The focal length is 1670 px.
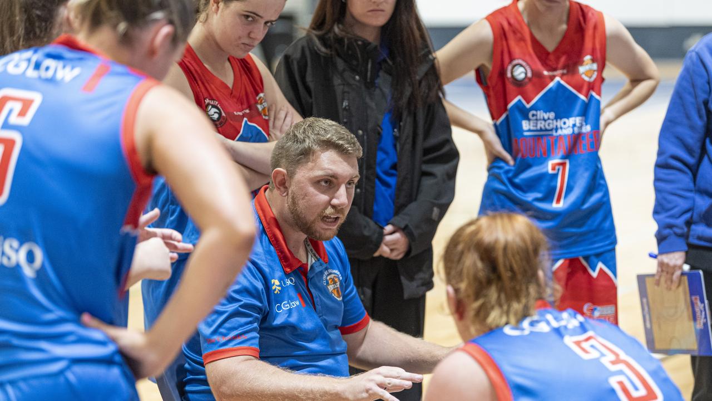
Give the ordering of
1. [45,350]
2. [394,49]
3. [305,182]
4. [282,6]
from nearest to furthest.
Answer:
[45,350]
[305,182]
[282,6]
[394,49]

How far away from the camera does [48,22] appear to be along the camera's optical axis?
3.08m

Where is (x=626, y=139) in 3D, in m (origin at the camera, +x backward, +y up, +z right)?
(-20.89, 0.76, 3.39)

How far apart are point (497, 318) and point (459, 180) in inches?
547

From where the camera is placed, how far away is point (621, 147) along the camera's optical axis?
19.8 meters

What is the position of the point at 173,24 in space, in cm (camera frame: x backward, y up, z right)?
(-250, 26, -27)

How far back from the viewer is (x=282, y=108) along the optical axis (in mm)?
5496

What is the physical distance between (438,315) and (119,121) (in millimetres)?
7320

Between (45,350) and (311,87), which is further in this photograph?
(311,87)

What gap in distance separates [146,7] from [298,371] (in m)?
1.91

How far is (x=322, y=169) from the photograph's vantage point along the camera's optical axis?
435cm

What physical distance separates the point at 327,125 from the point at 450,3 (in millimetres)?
29174

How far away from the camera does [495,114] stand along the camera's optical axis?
251 inches

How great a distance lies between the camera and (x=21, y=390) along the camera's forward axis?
2398 millimetres

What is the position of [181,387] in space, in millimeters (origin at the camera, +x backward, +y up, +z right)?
(-4391, -493, -461)

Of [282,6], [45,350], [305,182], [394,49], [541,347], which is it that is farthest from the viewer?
[394,49]

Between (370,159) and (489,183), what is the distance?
0.69m

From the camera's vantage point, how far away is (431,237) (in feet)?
19.5

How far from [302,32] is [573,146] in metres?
1.09

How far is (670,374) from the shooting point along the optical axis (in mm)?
7828

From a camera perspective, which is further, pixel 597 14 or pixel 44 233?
pixel 597 14

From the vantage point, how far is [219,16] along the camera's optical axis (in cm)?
512
